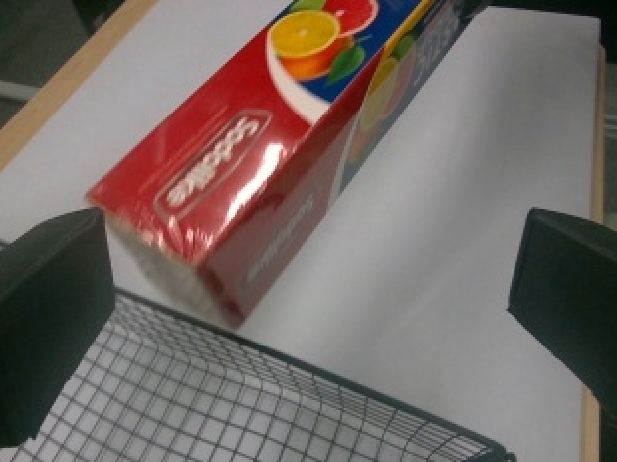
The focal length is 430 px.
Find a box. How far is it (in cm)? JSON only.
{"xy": [219, 194], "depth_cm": 13.1}
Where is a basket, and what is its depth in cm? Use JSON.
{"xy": [184, 403], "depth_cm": 27.7}
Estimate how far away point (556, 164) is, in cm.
34.4
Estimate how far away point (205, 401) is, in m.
0.28
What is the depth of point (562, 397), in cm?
25.3
